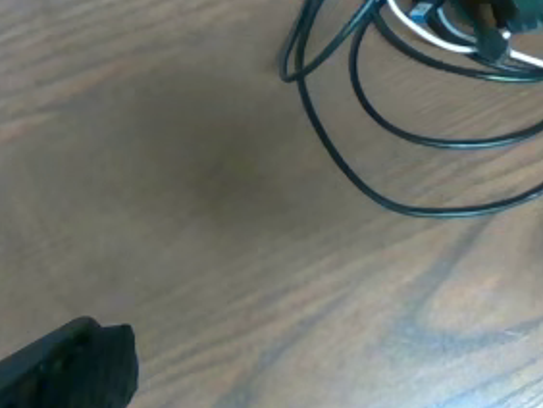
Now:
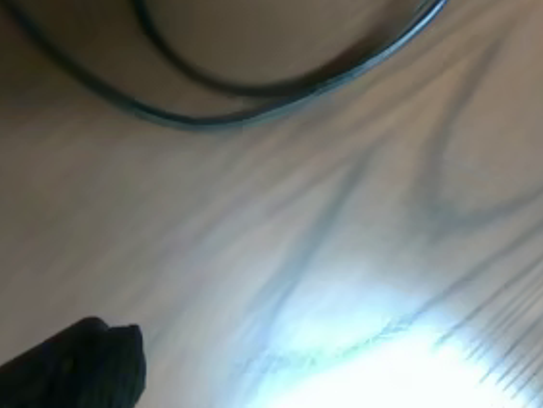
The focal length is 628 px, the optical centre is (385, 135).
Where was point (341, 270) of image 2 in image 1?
[476, 278]
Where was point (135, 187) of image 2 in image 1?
[341, 194]
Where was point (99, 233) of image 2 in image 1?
[313, 221]
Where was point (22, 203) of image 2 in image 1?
[270, 193]
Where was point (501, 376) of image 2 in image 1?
out of view
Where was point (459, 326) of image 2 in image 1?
out of view
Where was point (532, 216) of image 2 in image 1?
out of view
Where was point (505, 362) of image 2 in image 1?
out of view
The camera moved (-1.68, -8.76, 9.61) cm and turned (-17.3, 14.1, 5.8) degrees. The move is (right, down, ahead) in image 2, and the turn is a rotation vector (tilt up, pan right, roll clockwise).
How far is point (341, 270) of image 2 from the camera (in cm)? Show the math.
In image 1: (476, 278)
Lens distortion: small
Without the rotation = (476, 278) rotated by (17.3, -14.1, -5.8) degrees = (323, 83)
Shift in y = 83 − 270 = -187 px
Pixels from centre = 83 − 135 = -52 px
Depth = (focal length × move down − pixels from centre × move ahead) ÷ shift = (628 × (-8.76) − (-52) × 9.61) ÷ (-187) = (-5501.28 − (-499.72)) ÷ (-187) = -5001.56 ÷ (-187) = 26.7 cm
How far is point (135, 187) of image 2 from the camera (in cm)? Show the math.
In image 1: (341, 194)
Lens distortion: small
Without the rotation = (341, 194) rotated by (17.3, -14.1, -5.8) degrees = (173, 13)
Shift in y = 13 − 187 = -174 px
Pixels from centre = 13 − 135 = -122 px
Depth = (focal length × move down − pixels from centre × move ahead) ÷ shift = (628 × (-8.76) − (-122) × 9.61) ÷ (-174) = (-5501.28 − (-1172.42)) ÷ (-174) = -4328.86 ÷ (-174) = 24.9 cm
